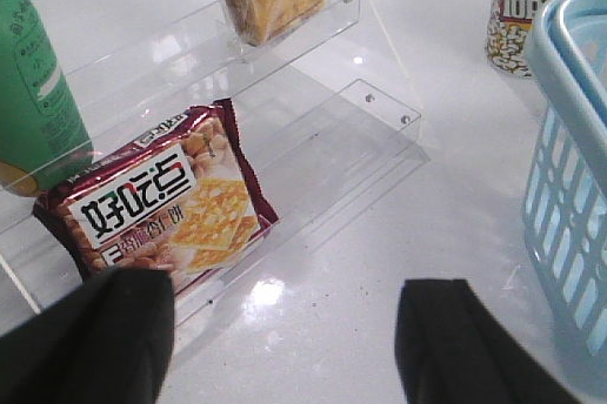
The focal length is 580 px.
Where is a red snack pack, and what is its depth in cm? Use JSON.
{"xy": [173, 202], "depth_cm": 38.8}
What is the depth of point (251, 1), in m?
0.429
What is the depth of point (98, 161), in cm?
37.5
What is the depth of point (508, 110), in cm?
56.5
